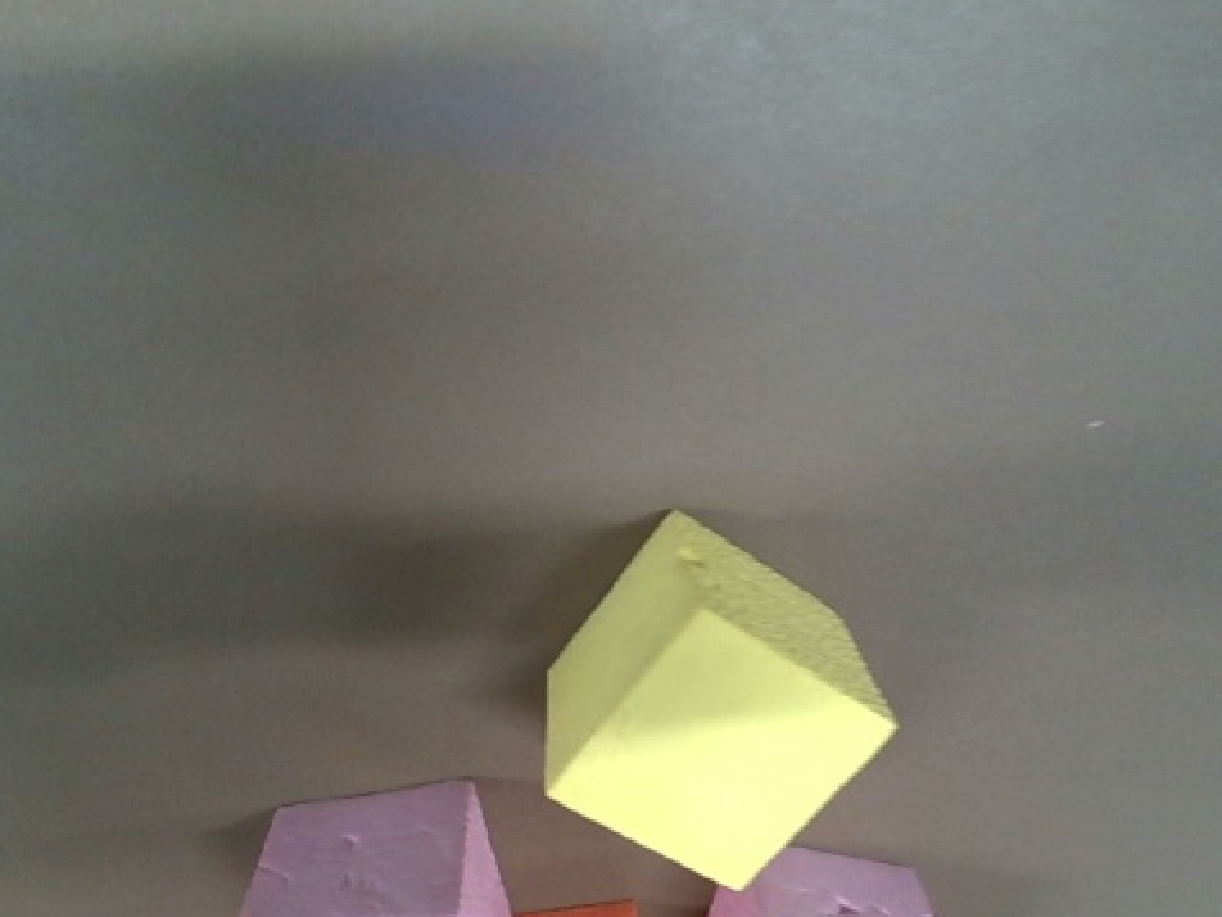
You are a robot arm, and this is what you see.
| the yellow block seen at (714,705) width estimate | 8 cm |
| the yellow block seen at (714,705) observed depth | 23 cm |
